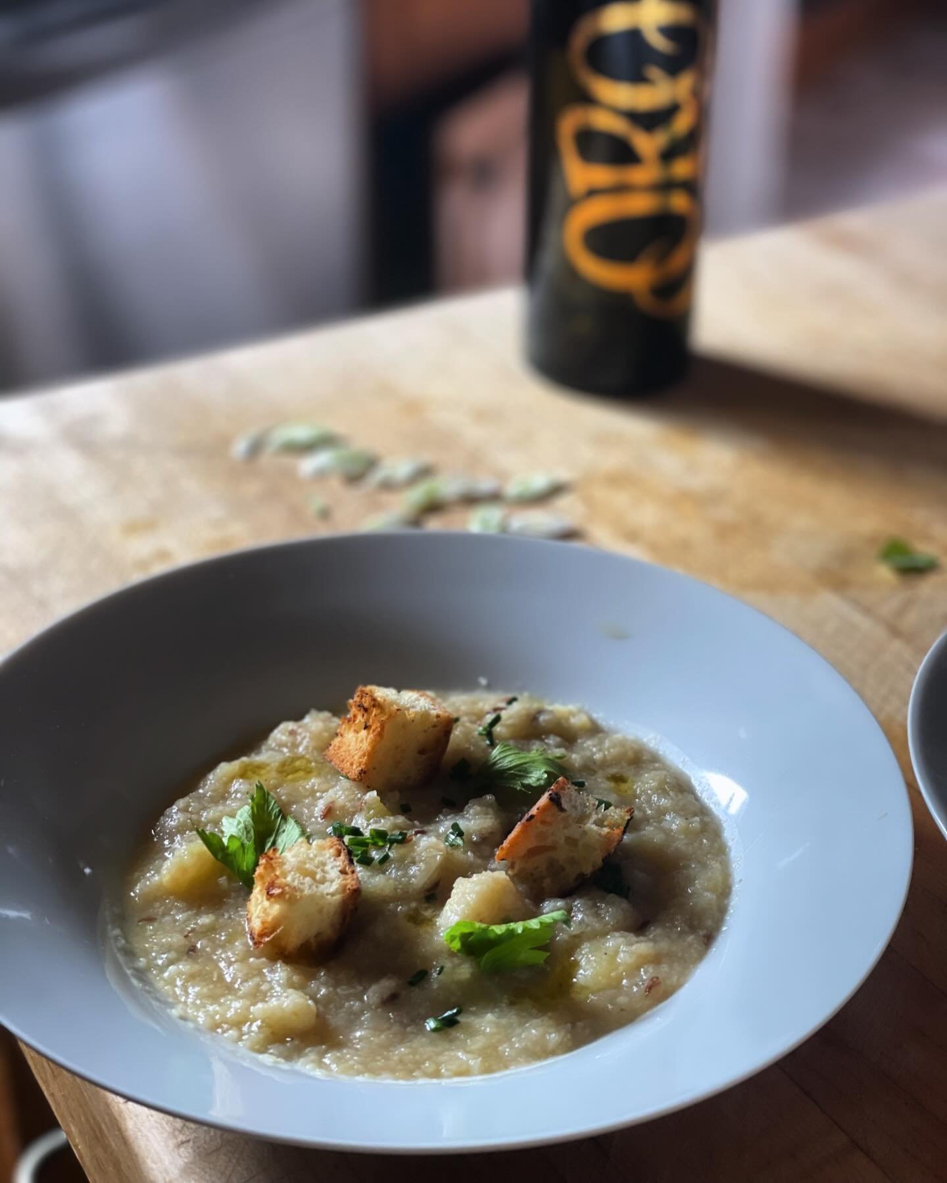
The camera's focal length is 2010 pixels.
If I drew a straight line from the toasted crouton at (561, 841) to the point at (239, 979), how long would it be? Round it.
Roughly 9 cm.

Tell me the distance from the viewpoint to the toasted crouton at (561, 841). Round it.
The camera is 50 cm from the toasted crouton at (561, 841).

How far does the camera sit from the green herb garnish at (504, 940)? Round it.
Its depth is about 48 cm.

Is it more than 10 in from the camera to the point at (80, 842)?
yes

